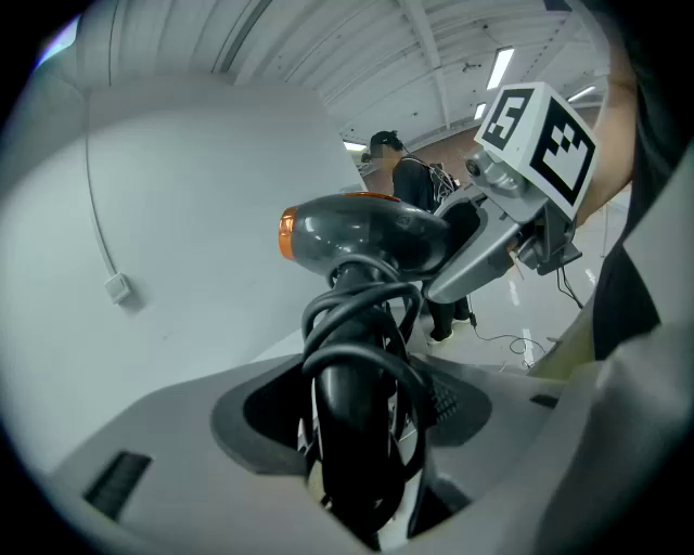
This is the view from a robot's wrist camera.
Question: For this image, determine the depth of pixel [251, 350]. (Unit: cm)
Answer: 66.7

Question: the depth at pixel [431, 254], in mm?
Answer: 137

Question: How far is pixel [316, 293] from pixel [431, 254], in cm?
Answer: 91.8

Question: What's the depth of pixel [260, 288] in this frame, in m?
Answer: 0.757

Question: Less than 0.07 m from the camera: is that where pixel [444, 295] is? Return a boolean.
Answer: False

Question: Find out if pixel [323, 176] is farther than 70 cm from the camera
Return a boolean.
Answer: True

